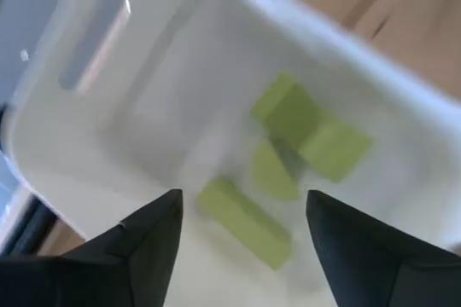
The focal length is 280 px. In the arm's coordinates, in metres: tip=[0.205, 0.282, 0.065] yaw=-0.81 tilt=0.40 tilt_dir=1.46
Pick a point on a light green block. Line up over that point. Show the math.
Light green block: at (223, 201)
Spot straight below the gripper: (263, 187)
Gap right in the image ≈ -0.023 m
Gap up in the image ≈ -0.010 m
Image right, in the arm's axes = (cos(yaw), sin(yaw)) = (cos(-0.81), sin(-0.81)) = (0.689, -0.724)
Image up, in the arm's axes = (-sin(yaw), cos(yaw)) = (0.724, 0.689)
Move = gap right * image right + gap up * image up = -0.023 * (0.689, -0.724) + (-0.010) * (0.724, 0.689) = (-0.023, 0.010) m
Goal = tip + move = (0.205, 0.282) + (-0.023, 0.010) = (0.182, 0.292) m
Distance to move = sqrt((-0.023)^2 + 0.010^2) = 0.025 m
Lined up already (within 0.02 m)? 0.025 >= 0.02, so no
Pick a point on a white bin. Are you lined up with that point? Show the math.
White bin: at (141, 89)
Spot straight below the gripper: (263, 187)
Gap right in the image ≈ -0.086 m
Gap up in the image ≈ 0.062 m
Image right, in the arm's axes = (cos(yaw), sin(yaw)) = (cos(-0.81), sin(-0.81)) = (0.689, -0.724)
Image up, in the arm's axes = (-sin(yaw), cos(yaw)) = (0.724, 0.689)
Move = gap right * image right + gap up * image up = -0.086 * (0.689, -0.724) + 0.062 * (0.724, 0.689) = (-0.014, 0.105) m
Goal = tip + move = (0.205, 0.282) + (-0.014, 0.105) = (0.191, 0.387) m
Distance to move = sqrt((-0.014)^2 + 0.105^2) = 0.106 m
Lined up (within 0.02 m)? 0.106 >= 0.02, so no
